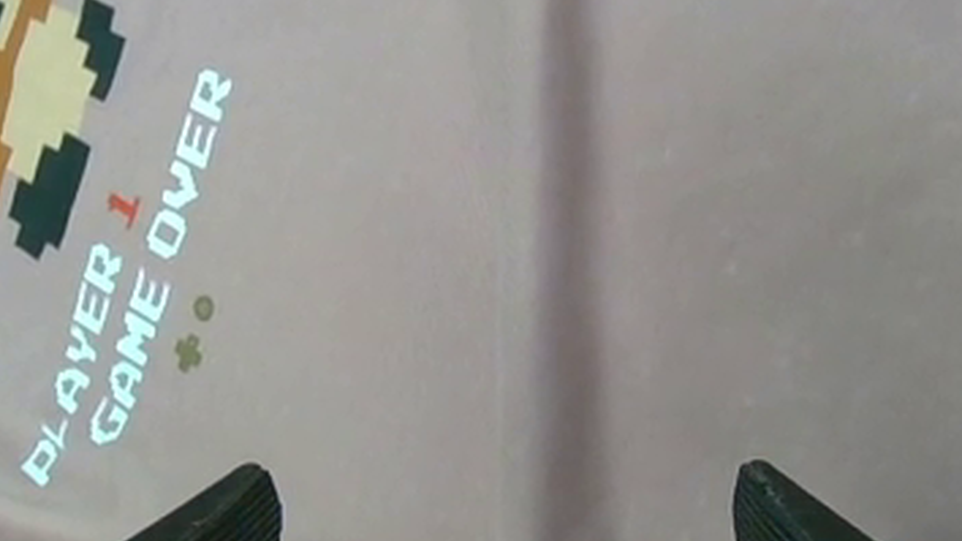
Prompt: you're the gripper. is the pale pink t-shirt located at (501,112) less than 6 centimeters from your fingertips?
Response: No.

